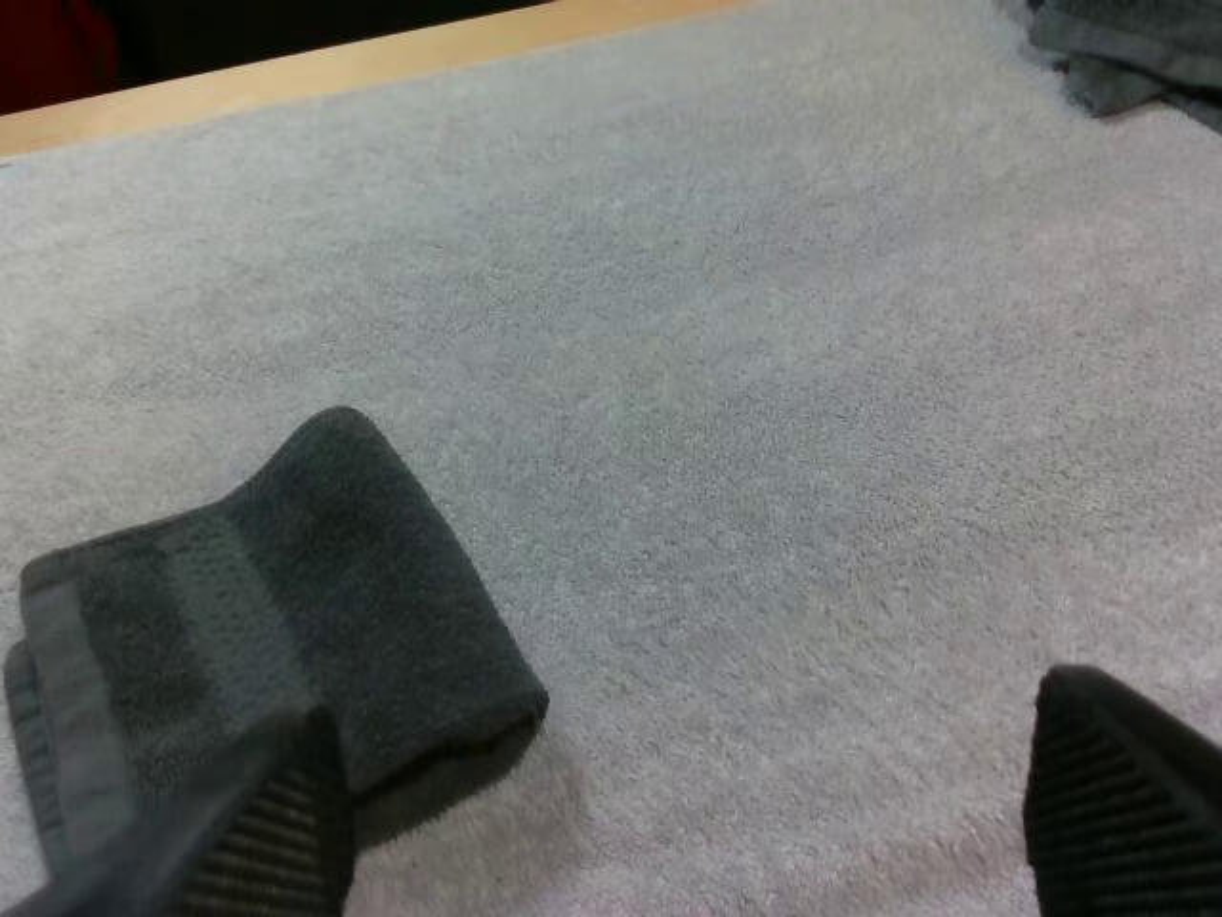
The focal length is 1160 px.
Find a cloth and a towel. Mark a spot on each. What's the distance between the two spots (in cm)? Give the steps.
Cloth: pixel (1135, 52), depth ~ 55.7 cm
Towel: pixel (319, 587), depth ~ 35.6 cm
Difference in the image plane ~ 40.9 cm
Depth difference = 55.7 - 35.6 = 20.1 cm
Straight-line distance = sqrt(difference in the image plane**2 + depth difference**2) = sqrt(40.9**2 + 20.1**2) = 45.6 cm
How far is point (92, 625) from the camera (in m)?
0.358
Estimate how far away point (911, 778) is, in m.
0.339
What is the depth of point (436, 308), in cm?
49.9
